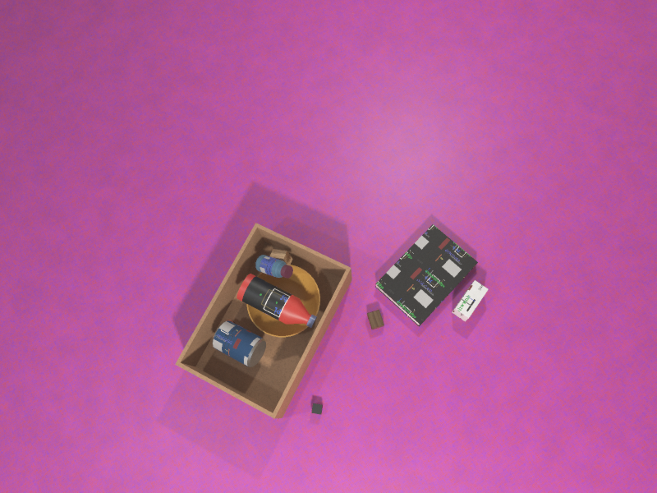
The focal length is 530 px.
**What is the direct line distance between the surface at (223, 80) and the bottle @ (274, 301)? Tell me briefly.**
Just about 72 cm.

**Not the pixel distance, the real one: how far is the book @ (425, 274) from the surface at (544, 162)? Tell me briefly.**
About 46 cm apart.

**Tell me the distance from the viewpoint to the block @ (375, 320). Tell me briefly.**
Looks like 131 cm.

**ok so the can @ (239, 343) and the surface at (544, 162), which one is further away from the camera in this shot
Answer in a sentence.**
The farther one is the surface at (544, 162).

